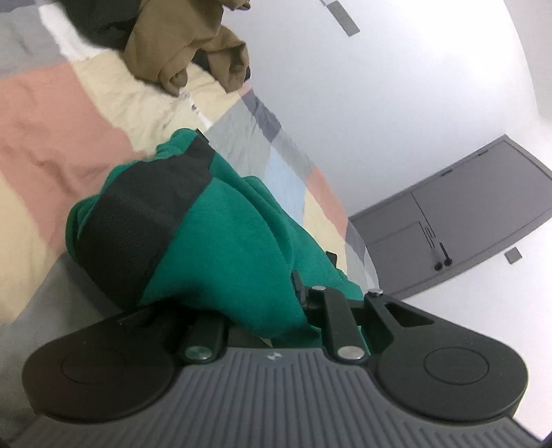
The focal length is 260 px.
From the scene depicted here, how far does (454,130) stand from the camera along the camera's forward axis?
1.706m

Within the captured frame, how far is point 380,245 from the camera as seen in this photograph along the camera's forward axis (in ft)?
6.132

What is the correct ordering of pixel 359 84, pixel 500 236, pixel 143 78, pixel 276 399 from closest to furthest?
1. pixel 276 399
2. pixel 143 78
3. pixel 500 236
4. pixel 359 84

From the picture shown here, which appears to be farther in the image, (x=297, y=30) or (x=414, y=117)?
(x=414, y=117)

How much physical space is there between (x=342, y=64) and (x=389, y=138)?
0.693 m

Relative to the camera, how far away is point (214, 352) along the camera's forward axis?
6.1cm

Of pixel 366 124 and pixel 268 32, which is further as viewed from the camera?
pixel 366 124

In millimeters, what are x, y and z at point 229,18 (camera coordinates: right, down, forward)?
(-337, -1448, 1362)

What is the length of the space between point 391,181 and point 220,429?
2310 mm

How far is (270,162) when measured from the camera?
65.9cm

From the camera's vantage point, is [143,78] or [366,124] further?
[366,124]

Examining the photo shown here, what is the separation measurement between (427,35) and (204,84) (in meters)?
1.816

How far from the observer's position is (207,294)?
0.262ft

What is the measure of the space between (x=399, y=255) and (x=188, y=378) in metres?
1.871

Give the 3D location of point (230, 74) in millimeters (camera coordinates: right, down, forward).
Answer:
(-129, -412, 616)

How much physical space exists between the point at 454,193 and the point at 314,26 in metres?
1.647

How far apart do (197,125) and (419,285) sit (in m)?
1.543

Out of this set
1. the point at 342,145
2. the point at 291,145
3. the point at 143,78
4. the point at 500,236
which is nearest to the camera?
the point at 143,78

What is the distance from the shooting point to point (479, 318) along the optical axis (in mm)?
1018

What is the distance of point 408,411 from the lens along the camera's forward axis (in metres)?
0.039

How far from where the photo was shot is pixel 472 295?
113.6cm

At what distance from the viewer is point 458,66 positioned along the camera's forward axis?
53.57 inches

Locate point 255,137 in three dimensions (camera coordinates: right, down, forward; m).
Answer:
(-0.058, -0.230, 0.653)
